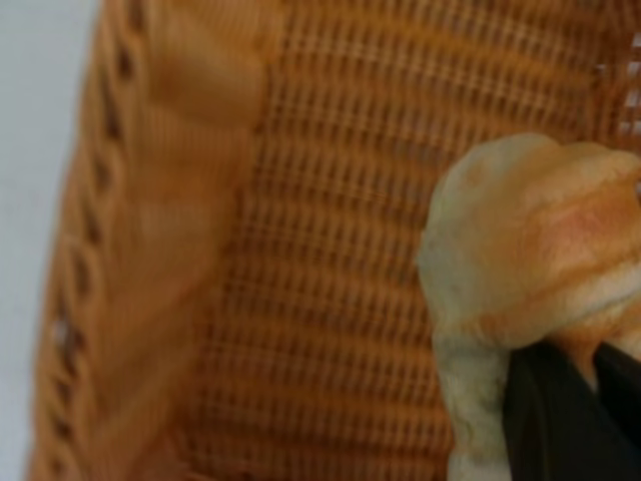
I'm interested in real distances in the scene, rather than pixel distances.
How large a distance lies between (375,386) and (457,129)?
0.11 meters

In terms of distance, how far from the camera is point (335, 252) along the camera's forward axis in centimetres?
23.5

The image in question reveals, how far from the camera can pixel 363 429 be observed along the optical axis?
0.25 metres

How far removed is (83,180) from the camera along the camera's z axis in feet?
0.49

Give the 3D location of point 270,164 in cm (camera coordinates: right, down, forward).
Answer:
(-2.1, -3.0, 22.5)

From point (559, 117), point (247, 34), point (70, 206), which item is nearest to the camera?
point (70, 206)

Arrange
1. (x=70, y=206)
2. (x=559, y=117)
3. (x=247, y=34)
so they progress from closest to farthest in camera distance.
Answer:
(x=70, y=206) < (x=247, y=34) < (x=559, y=117)

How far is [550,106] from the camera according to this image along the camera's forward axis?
0.779 ft

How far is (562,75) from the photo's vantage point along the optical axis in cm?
23.6

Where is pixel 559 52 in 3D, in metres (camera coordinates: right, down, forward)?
(0.088, -0.074, 0.234)

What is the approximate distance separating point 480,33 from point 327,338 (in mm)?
129

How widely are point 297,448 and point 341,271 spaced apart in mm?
76

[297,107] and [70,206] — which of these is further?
[297,107]

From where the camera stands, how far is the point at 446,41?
0.23 m

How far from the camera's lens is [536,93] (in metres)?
0.24

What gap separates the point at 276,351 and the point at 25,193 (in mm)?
112

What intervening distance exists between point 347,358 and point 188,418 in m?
0.07

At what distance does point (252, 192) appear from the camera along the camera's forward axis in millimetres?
226

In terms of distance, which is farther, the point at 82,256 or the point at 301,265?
the point at 301,265

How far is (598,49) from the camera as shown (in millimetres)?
236

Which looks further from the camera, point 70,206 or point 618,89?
point 618,89

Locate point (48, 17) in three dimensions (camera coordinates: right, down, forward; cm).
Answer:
(-10.1, -8.4, 22.5)
